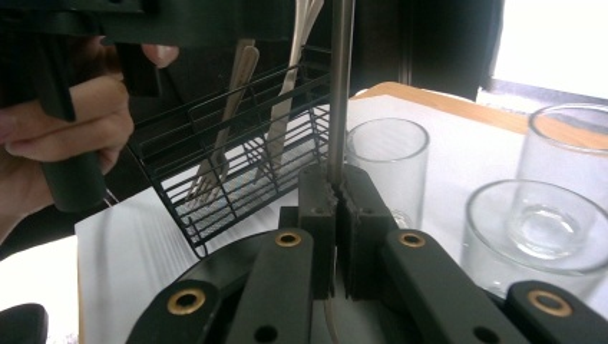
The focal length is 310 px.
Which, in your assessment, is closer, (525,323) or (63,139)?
(525,323)

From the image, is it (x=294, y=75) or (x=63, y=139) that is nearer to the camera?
(x=63, y=139)

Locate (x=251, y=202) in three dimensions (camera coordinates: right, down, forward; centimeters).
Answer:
(-5.7, 3.5, 34.7)

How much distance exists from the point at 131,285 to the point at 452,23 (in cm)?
148.8

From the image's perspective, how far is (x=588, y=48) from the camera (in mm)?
1346

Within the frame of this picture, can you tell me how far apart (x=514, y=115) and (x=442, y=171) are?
19.6cm

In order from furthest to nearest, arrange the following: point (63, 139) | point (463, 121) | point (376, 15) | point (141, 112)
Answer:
1. point (376, 15)
2. point (141, 112)
3. point (463, 121)
4. point (63, 139)

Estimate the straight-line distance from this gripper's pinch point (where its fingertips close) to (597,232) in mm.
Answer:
137

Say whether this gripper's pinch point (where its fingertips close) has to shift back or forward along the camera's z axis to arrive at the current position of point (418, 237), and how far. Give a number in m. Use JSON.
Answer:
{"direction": "back", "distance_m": 0.040}

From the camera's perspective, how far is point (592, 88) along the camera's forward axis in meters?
1.399

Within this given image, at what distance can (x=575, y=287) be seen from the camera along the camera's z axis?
0.442ft

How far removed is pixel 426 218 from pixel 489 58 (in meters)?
1.786

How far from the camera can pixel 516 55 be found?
160.3 cm

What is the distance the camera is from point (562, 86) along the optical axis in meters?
1.491

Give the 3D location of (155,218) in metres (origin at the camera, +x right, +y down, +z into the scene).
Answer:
(-0.184, 0.059, 0.388)

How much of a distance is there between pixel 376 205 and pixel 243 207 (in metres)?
0.273

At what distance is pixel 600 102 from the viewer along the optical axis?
54.97 inches

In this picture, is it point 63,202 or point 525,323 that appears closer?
point 525,323

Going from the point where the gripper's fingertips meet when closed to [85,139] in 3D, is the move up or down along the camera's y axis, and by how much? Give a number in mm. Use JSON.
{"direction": "up", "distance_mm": 23}

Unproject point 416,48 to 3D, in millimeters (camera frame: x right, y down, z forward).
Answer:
(518, -562, 1416)

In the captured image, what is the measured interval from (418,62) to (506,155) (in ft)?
4.049

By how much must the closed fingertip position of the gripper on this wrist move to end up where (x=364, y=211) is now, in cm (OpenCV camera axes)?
(0.7, 0.4, -3.2)

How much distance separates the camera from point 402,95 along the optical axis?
57.0 cm

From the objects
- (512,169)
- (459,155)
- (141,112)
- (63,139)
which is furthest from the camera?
(141,112)

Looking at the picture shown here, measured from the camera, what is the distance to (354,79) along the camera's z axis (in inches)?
59.60

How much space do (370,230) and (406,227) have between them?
0.189 metres

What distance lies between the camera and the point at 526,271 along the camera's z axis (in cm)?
13.5
